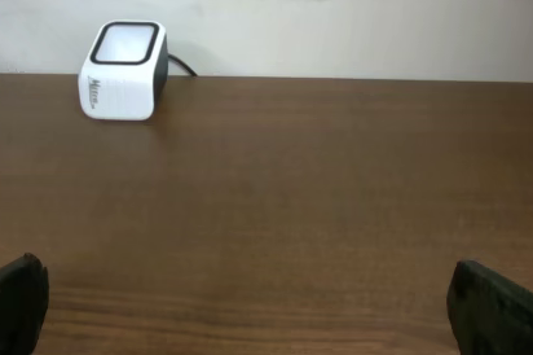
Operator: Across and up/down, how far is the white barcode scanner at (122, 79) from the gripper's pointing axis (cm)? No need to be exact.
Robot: left 15 cm, down 8 cm
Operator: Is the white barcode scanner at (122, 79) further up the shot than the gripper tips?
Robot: yes
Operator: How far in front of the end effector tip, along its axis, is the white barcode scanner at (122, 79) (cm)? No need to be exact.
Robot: 39 cm
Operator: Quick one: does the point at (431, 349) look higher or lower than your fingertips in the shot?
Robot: lower
